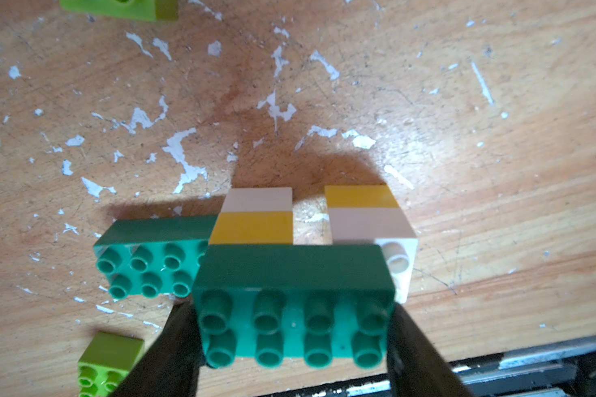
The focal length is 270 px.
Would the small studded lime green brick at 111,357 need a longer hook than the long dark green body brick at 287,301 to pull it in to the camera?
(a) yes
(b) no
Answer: a
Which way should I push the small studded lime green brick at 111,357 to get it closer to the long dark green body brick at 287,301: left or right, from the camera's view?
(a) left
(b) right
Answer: b
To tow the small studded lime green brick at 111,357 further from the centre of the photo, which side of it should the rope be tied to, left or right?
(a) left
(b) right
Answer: a
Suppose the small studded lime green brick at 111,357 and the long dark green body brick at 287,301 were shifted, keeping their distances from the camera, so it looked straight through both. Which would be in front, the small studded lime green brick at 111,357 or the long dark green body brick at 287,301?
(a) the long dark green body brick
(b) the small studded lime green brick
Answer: a
